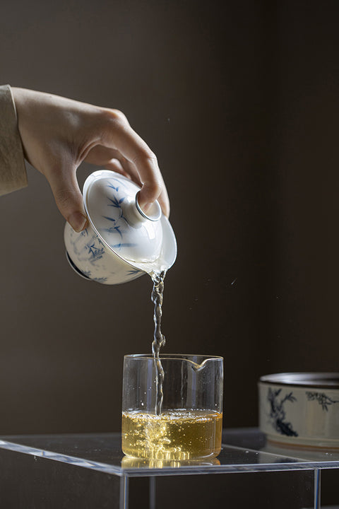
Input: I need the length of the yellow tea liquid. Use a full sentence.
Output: The maximum extent of the yellow tea liquid is roughly 7.5 centimetres.
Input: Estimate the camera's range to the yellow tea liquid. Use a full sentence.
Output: The photo places the yellow tea liquid at a depth of 76.0 centimetres.
